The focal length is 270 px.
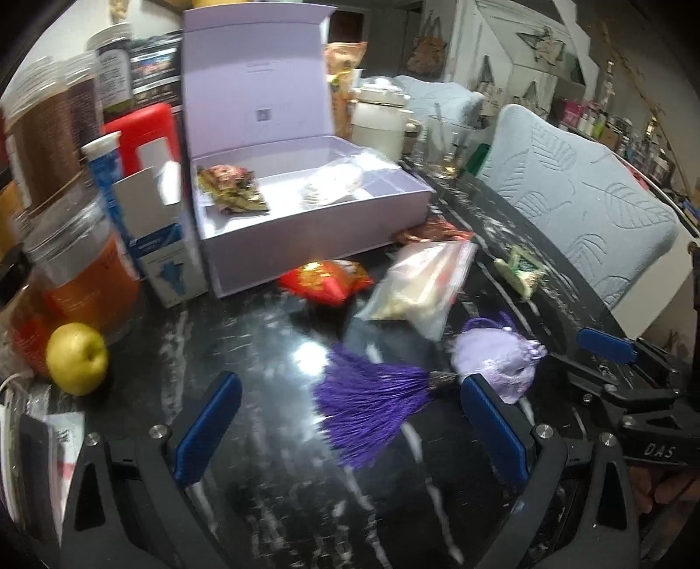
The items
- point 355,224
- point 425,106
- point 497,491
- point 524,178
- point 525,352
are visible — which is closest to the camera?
point 497,491

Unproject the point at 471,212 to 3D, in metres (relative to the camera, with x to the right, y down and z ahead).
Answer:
(0.185, -0.125, 0.360)

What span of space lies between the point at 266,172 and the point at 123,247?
0.837 feet

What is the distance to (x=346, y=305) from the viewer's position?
215 millimetres

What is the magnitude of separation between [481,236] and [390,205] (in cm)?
15.5

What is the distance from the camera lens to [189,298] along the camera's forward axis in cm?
20.1

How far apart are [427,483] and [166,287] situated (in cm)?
23.2

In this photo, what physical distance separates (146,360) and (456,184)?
51.3cm

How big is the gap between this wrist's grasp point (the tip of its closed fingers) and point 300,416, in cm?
5.3

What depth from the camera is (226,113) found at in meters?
0.281

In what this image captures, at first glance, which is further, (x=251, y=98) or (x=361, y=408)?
(x=251, y=98)

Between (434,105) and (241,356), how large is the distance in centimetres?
84.0

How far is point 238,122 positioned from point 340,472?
1.345 feet

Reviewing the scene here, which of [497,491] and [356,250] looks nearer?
[497,491]

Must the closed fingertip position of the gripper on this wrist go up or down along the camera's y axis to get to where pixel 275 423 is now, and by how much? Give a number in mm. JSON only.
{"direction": "down", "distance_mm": 43}

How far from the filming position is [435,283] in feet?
0.656

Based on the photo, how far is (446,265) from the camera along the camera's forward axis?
20.9 cm

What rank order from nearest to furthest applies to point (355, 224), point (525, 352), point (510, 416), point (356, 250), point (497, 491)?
point (510, 416) → point (497, 491) → point (525, 352) → point (355, 224) → point (356, 250)

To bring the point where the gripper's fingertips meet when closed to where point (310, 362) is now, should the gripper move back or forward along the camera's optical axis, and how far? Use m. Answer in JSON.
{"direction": "forward", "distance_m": 0.048}

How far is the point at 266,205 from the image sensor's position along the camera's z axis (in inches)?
11.35

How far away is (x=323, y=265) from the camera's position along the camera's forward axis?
189 mm

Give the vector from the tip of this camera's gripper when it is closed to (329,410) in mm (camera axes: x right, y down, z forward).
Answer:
(-12, 36, 26)

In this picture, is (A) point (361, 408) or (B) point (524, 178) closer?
(A) point (361, 408)

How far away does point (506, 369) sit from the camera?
0.149 meters

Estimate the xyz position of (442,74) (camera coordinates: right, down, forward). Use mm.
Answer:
(727, -1705, 1447)

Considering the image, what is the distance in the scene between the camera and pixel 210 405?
8.0cm

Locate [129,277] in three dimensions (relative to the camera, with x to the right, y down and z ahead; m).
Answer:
(-0.179, -0.015, 0.165)
